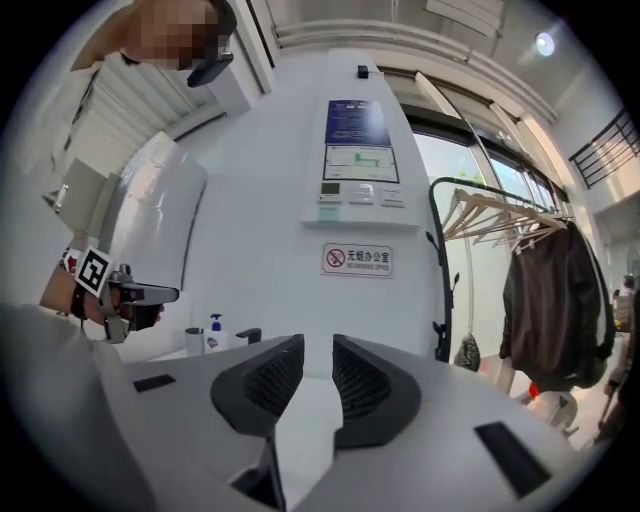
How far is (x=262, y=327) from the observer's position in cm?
51.7

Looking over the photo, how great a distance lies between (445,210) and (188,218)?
119.0cm

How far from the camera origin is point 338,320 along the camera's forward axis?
0.487 m

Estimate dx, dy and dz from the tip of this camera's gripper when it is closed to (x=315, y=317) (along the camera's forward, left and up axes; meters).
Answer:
(0.395, 0.005, -0.147)

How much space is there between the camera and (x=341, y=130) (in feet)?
1.967

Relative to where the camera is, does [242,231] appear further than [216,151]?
No

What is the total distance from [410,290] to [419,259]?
0.114 metres

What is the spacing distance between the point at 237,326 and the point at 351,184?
708 millimetres

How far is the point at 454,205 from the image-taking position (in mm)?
463

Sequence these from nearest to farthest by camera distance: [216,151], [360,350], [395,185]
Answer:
[360,350] < [395,185] < [216,151]

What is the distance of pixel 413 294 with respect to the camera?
0.459m

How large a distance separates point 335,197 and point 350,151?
25.8cm

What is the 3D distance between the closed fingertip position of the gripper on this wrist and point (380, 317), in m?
0.442

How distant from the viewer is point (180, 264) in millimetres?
587

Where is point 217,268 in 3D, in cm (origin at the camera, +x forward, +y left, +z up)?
(59.0, 44.6, -3.9)

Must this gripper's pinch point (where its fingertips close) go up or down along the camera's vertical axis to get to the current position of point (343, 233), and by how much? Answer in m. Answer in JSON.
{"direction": "up", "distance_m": 0.149}

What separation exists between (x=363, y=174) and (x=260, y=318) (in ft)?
2.235

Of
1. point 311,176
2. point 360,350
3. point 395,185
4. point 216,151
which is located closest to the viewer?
point 360,350

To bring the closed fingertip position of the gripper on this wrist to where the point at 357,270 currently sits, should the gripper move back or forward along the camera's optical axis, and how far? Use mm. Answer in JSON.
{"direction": "forward", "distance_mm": 407}

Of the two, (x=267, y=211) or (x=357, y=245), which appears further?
(x=267, y=211)

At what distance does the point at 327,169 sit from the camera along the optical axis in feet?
1.841

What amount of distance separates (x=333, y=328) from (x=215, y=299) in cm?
50.3

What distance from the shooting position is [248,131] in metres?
0.754

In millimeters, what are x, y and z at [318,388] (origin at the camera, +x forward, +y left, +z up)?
(387, 1, -404)

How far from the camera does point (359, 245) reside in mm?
530

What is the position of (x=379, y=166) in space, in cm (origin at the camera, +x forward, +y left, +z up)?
(53.2, -24.6, 37.9)

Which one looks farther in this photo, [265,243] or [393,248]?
[265,243]
